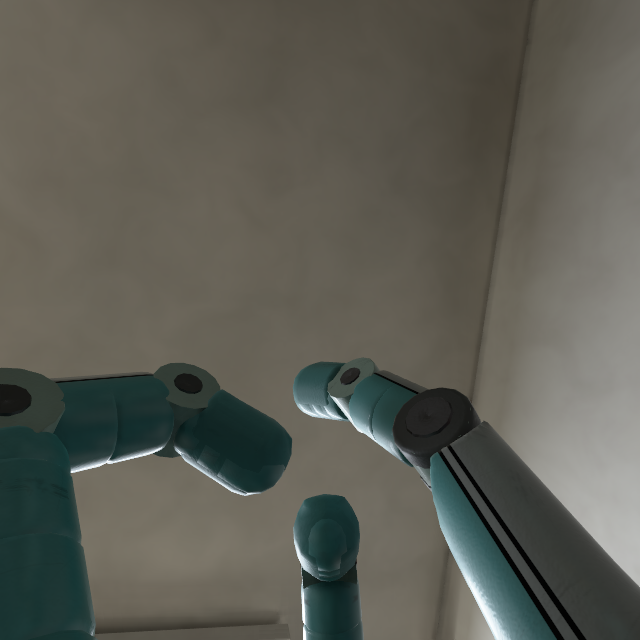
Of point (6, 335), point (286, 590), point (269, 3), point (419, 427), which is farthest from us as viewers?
point (286, 590)

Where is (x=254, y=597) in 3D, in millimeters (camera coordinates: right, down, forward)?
(-386, 1633, 2261)

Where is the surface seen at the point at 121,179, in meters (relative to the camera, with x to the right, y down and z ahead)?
(-1.027, -0.727, 1.988)

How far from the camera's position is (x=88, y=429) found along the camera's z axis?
7.1cm

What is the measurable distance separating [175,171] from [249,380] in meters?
1.204

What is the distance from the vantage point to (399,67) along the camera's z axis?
2.319 metres

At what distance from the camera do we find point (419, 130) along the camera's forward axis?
7.775ft

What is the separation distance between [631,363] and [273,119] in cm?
211.0

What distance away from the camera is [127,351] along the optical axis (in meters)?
2.033

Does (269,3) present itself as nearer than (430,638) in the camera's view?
Yes

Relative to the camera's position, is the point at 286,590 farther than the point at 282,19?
Yes

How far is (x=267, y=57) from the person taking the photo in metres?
2.133

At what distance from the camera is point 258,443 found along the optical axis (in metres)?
0.085

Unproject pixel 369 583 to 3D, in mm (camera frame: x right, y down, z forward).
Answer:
(314, 1670, 2435)

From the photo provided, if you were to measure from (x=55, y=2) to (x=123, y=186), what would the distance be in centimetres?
91.3

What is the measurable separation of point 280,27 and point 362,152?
2.638 ft

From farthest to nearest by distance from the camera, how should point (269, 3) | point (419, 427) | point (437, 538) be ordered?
point (437, 538)
point (269, 3)
point (419, 427)

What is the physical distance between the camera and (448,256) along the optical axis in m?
2.458

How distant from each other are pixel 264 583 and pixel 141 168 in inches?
96.09

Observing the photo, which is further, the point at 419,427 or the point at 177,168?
the point at 177,168

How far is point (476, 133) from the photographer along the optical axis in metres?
2.464

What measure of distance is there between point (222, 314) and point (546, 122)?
2.189 meters

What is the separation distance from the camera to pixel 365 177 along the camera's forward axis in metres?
2.301
